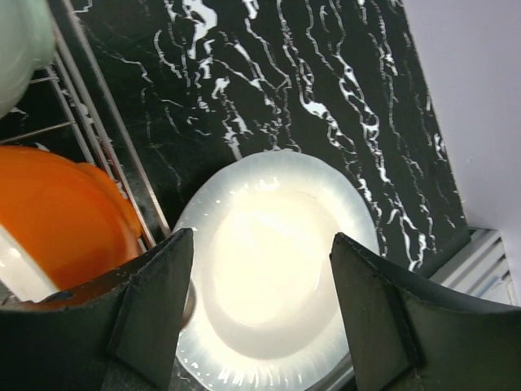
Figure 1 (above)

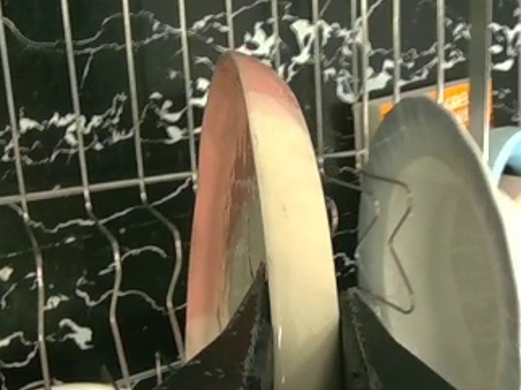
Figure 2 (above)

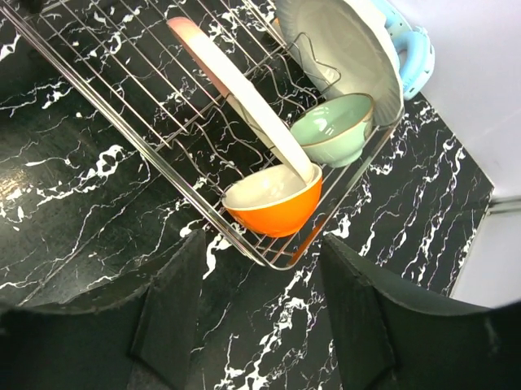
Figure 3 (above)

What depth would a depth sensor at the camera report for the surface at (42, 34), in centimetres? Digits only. 36.8
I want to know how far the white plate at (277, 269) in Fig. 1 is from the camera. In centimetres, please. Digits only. 30.1
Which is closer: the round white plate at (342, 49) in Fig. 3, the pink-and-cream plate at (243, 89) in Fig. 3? pink-and-cream plate
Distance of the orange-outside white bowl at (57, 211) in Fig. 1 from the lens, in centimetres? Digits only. 12.6
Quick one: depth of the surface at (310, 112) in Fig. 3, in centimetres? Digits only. 43.5
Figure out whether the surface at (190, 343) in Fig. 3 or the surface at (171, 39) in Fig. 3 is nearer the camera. surface at (190, 343) in Fig. 3
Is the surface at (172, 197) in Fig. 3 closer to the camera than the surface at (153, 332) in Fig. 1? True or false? false
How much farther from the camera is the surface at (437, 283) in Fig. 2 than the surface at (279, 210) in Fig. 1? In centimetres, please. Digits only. 6.2
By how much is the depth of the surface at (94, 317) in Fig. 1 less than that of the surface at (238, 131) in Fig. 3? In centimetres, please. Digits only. 39.0
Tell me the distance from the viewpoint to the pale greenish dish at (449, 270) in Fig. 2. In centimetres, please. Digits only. 34.2
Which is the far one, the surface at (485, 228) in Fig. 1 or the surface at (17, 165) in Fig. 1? surface at (485, 228) in Fig. 1
